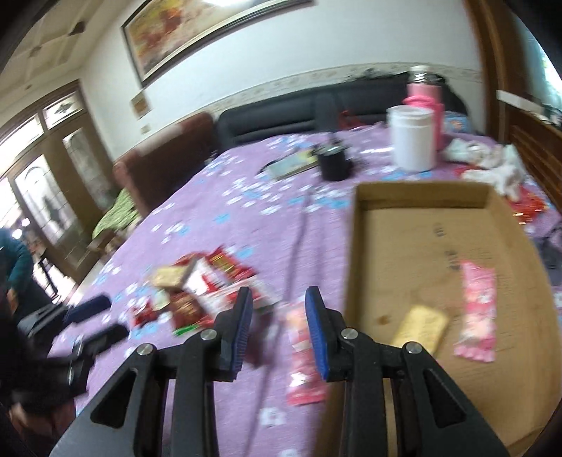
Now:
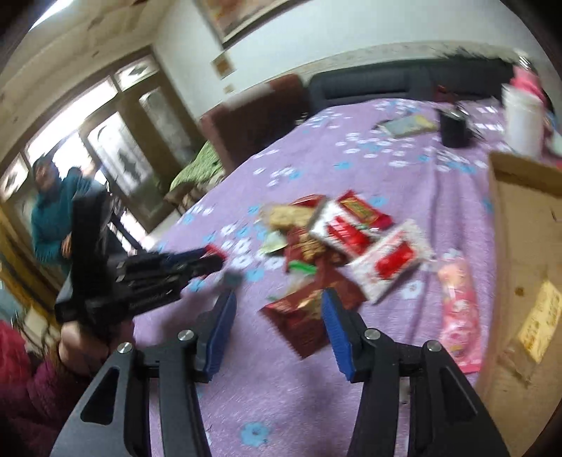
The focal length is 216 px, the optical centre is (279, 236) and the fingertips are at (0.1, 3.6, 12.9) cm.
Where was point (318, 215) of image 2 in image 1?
[188, 274]
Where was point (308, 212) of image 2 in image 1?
[185, 271]
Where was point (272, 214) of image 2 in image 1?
[158, 275]
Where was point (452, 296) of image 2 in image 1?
[296, 338]
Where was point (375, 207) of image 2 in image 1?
[240, 260]
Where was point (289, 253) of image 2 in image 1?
[172, 310]
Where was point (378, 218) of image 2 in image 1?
[239, 272]
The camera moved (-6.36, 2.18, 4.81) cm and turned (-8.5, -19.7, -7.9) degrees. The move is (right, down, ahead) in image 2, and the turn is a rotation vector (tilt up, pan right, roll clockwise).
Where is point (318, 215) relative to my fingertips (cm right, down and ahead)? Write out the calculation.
Match in image 1: (188, 274)
Lens distortion: too large to triangulate
Estimated depth: about 19.9 cm
Right of the camera = (x - centre x) * depth / focal length = (318 - 279) * 19.9 / 216 = 3.6 cm
Down from the camera = (y - centre y) * depth / focal length = (215 - 236) * 19.9 / 216 = -1.9 cm
Offset = (right, down, depth) - fingertips = (3.6, -1.9, 19.9) - (0.1, 3.6, 12.9) = (3.5, -5.5, 7.0) cm
Would the fingertips close on that exact spot? no
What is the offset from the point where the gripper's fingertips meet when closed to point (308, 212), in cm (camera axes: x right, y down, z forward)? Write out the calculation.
Match in image 1: (185, 271)
Lens distortion: too large to triangulate
Estimated depth: about 24.7 cm
Right of the camera = (x - centre x) * depth / focal length = (308 - 279) * 24.7 / 216 = 3.3 cm
Down from the camera = (y - centre y) * depth / focal length = (212 - 236) * 24.7 / 216 = -2.7 cm
Offset = (right, down, depth) - fingertips = (3.3, -2.7, 24.7) - (0.1, 3.6, 12.9) = (3.2, -6.3, 11.8) cm
Would the fingertips close on that exact spot? no
